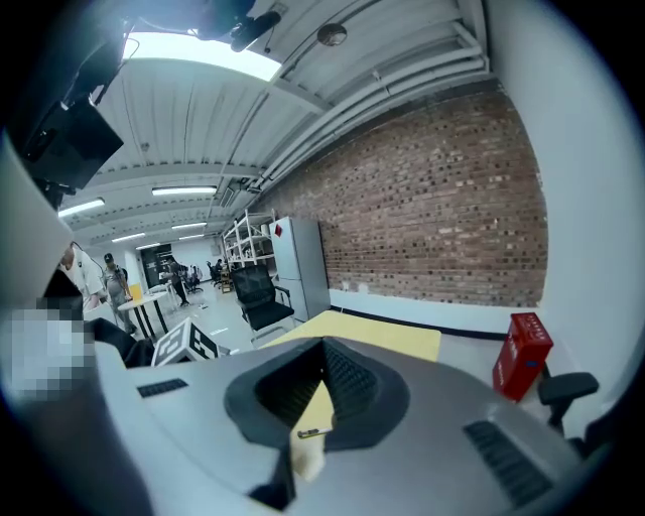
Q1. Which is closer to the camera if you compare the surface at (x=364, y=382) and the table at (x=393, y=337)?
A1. The surface at (x=364, y=382), I think.

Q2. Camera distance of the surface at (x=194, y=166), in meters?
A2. 1.784 meters from the camera.

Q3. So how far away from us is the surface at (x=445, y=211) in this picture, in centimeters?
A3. Depth: 112.5 centimeters.

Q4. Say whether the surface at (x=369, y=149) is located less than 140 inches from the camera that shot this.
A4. Yes.

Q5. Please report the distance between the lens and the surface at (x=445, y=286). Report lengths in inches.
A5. 48.8 inches from the camera.

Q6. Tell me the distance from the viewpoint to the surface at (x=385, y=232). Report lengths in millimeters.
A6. 1576 millimeters.

